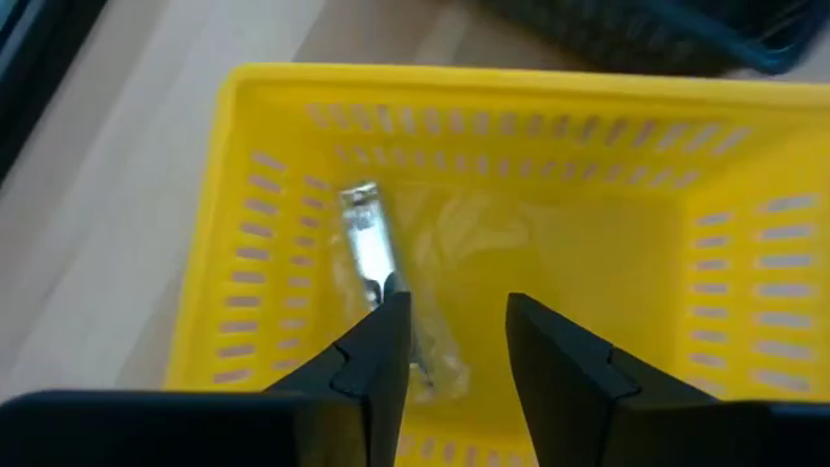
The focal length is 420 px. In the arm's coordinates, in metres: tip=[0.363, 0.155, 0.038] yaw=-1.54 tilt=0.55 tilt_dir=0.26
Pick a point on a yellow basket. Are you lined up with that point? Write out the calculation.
Yellow basket: at (615, 195)
Spot straight below the gripper: (463, 312)
Gap right in the picture ≈ 0.052 m
Gap up in the picture ≈ 0.038 m
Picture right, in the arm's axes = (cos(yaw), sin(yaw)) = (cos(-1.54), sin(-1.54)) = (0.031, -1.000)
Picture up, in the arm's axes = (-sin(yaw), cos(yaw)) = (1.000, 0.031)
Move = gap right × picture right + gap up × picture up = 0.052 × (0.031, -1.000) + 0.038 × (1.000, 0.031) = (0.040, -0.051) m
Target = tip + move = (0.363, 0.155) + (0.040, -0.051) = (0.403, 0.104) m
Distance to move = √(0.040² + (-0.051)²) = 0.065 m
Lined up (within 0.02 m)? 0.065 ≥ 0.02, so no
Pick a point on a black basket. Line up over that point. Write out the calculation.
Black basket: at (702, 38)
Spot straight below the gripper: (463, 312)
Gap right in the picture ≈ 0.061 m
Gap up in the picture ≈ 0.063 m
Picture right, in the arm's axes = (cos(yaw), sin(yaw)) = (cos(-1.54), sin(-1.54)) = (0.031, -1.000)
Picture up, in the arm's axes = (-sin(yaw), cos(yaw)) = (1.000, 0.031)
Move = gap right × picture right + gap up × picture up = 0.061 × (0.031, -1.000) + 0.063 × (1.000, 0.031) = (0.065, -0.059) m
Target = tip + move = (0.363, 0.155) + (0.065, -0.059) = (0.428, 0.096) m
Distance to move = √(0.065² + (-0.059)²) = 0.088 m
Already lined up (within 0.02 m)? 0.088 ≥ 0.02, so no
